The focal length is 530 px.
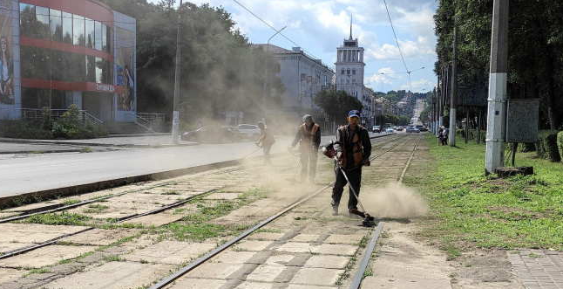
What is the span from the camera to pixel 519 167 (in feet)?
37.3

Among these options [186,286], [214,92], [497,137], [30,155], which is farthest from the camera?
[214,92]

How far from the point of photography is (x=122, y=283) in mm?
4474

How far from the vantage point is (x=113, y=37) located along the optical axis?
48.1 meters

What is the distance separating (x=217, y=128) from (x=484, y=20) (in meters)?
21.3

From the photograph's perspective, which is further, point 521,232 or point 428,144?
point 428,144

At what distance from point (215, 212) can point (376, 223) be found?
8.17ft

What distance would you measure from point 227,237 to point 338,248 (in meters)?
1.39

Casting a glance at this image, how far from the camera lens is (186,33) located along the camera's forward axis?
54824 mm

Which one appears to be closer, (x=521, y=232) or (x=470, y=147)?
(x=521, y=232)

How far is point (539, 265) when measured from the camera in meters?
5.08

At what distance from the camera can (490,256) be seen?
5537mm

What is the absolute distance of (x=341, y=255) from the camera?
5.55 meters

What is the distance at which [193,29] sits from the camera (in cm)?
5670

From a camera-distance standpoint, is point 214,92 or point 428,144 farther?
point 214,92

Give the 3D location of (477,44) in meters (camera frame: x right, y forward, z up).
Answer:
(8.43, 22.77, 4.28)

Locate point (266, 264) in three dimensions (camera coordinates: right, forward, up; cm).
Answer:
(-15, 512, -117)

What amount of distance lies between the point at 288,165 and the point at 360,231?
36.0 feet

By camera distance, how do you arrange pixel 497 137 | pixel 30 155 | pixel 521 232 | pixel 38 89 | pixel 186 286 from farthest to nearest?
pixel 38 89
pixel 30 155
pixel 497 137
pixel 521 232
pixel 186 286

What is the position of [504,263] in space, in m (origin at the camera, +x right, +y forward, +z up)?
(2.20, 5.24, -1.17)

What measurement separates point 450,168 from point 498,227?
9328 mm

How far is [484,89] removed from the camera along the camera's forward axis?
34.5 m

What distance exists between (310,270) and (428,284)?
1065 millimetres
